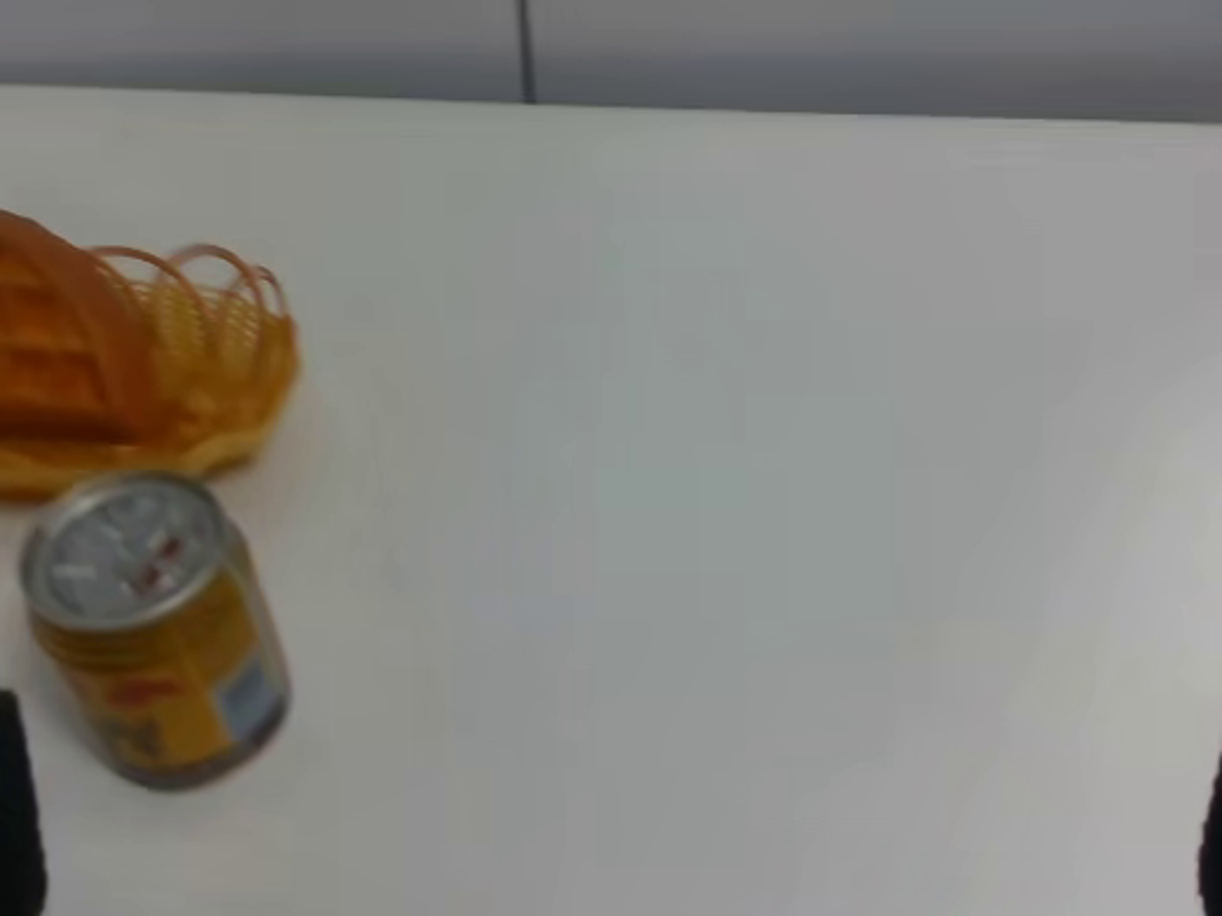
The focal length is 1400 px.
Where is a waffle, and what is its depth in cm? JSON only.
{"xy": [33, 328], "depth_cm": 51.1}
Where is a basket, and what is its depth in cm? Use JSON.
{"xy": [234, 351], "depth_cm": 55.1}
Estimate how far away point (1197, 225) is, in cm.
61.6
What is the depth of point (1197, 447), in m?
0.530
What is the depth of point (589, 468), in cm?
53.3
